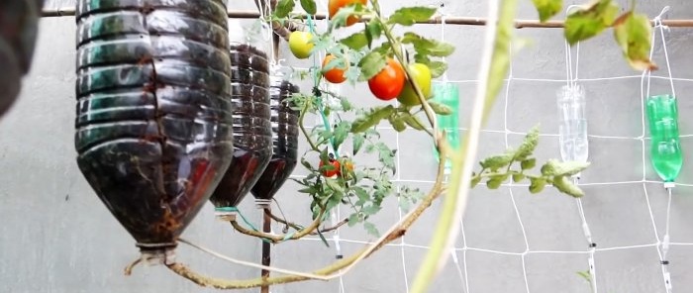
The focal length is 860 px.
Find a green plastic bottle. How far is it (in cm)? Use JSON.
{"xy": [447, 120], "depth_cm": 205.1}
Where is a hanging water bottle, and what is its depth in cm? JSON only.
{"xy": [664, 137], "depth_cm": 207.3}
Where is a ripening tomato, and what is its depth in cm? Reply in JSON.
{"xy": [388, 81], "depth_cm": 105.8}
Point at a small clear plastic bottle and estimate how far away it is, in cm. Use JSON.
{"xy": [572, 124], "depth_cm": 215.6}
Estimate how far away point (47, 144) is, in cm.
159.9
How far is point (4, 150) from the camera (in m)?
1.526
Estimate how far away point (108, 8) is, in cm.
95.4
